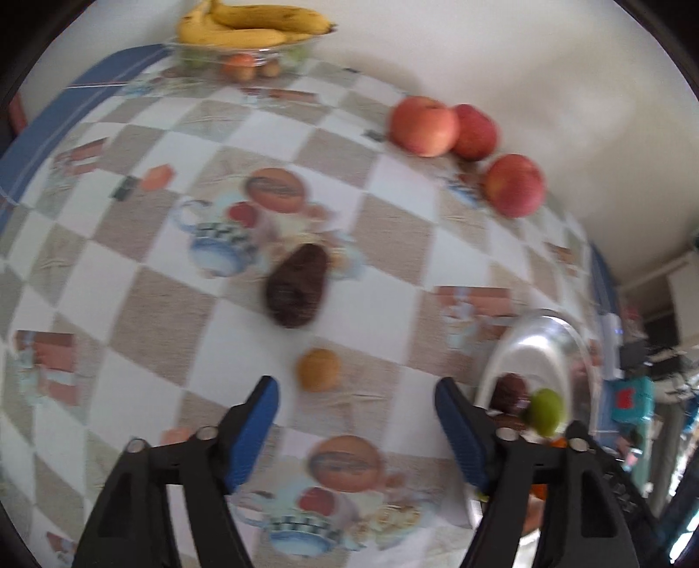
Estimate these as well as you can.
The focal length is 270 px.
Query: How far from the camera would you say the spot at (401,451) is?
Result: 6.7 inches
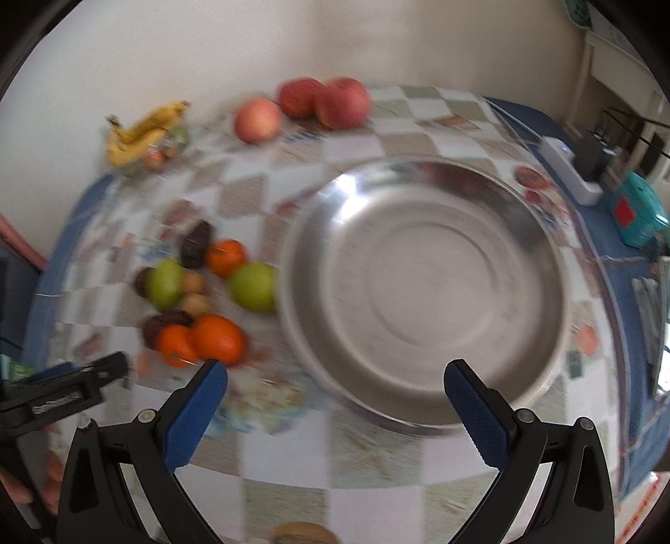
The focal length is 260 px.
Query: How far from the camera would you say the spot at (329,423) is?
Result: 6.6 inches
